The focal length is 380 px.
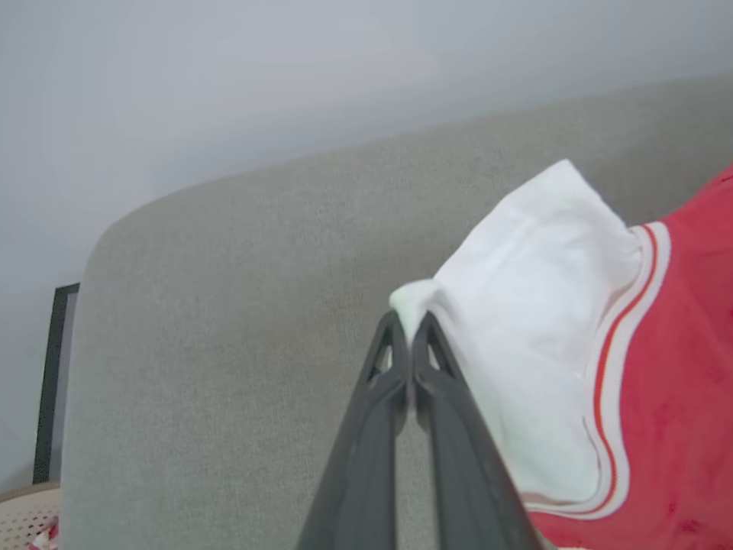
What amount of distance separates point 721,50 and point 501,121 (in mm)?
339

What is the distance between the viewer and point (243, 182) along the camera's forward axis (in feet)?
1.260

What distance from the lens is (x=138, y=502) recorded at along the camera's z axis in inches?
11.38

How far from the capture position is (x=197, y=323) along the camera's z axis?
0.334m

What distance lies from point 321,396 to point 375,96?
0.369 metres

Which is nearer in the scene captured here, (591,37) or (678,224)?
(678,224)

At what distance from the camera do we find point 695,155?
12.38 inches

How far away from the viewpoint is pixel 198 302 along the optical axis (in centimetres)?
34.2

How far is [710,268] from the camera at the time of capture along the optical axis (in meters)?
0.257

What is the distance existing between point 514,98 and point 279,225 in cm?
35.6

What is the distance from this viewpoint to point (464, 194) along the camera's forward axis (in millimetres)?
336

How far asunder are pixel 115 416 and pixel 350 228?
0.243m

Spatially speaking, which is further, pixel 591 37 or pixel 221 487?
pixel 591 37

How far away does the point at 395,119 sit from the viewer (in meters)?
0.502

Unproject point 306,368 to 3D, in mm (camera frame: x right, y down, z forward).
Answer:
(-48, 73, 302)

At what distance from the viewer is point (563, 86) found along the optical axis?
457 millimetres

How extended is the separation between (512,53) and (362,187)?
259mm

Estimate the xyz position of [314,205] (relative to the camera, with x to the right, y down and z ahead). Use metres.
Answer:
(-0.051, -0.067, 0.360)

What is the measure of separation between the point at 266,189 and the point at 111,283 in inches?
6.62

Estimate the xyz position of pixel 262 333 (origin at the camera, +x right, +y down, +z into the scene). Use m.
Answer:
(-0.086, 0.048, 0.320)
